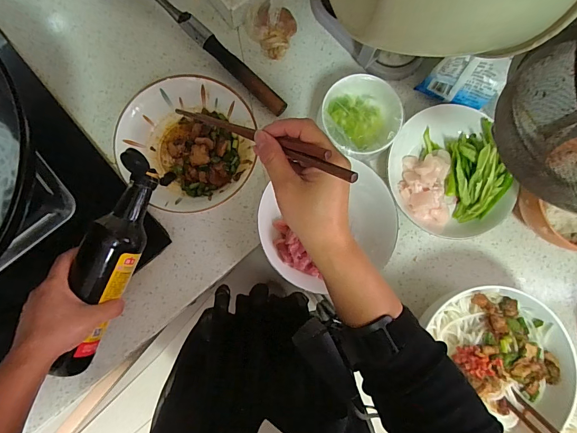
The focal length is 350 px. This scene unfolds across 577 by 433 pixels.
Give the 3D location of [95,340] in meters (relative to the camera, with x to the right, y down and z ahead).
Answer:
(-0.221, 0.142, 0.394)

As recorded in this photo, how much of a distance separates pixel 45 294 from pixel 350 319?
306 millimetres

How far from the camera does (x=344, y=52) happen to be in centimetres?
51.0

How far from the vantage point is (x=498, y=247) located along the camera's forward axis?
1.636 ft

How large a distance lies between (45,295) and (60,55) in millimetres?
347

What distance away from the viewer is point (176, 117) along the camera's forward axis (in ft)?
1.544

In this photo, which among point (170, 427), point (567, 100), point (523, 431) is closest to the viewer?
point (567, 100)

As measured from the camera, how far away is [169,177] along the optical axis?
0.470 meters

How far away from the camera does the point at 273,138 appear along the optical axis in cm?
27.9

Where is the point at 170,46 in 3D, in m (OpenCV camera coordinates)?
(-0.171, -0.246, 0.499)

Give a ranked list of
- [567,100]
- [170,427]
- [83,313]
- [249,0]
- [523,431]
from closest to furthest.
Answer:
[567,100] → [83,313] → [523,431] → [249,0] → [170,427]

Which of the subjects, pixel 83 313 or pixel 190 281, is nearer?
pixel 83 313

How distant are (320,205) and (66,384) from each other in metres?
0.417

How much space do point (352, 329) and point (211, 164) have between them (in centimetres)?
28.4

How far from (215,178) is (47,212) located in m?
0.225

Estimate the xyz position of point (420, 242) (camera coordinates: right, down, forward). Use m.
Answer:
(0.188, 0.037, 0.494)

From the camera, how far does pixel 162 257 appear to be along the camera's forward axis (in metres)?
0.466

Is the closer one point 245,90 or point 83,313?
point 83,313

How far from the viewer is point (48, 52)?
0.487 m

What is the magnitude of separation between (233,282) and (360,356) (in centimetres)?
76.8

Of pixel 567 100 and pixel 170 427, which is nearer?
pixel 567 100

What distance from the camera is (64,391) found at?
438 mm

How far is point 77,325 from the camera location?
1.149ft
